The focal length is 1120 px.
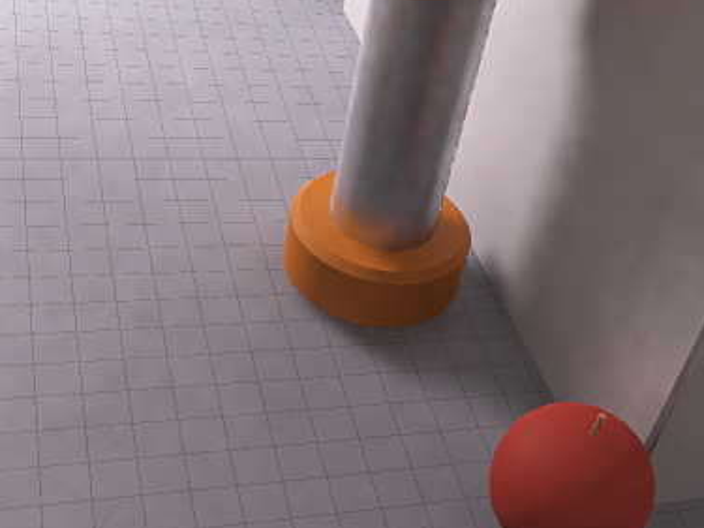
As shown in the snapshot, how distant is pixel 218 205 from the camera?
0.577 m

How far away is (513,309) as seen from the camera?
54.4 cm

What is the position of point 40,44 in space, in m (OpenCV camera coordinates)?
(-0.181, -0.128, 0.666)

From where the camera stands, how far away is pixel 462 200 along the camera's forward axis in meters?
0.594

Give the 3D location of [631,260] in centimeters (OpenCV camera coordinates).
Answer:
(11.2, -0.2, 44.1)

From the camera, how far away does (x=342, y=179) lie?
20.00 inches

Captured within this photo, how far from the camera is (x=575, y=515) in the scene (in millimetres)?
400

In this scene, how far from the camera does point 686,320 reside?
0.408m

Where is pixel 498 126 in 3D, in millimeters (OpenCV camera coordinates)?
(72, -68, 549)

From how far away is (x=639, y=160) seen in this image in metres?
0.432

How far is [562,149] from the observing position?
19.27 inches

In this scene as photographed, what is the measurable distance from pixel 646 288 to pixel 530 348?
10.7cm

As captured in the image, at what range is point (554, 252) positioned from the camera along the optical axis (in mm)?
501
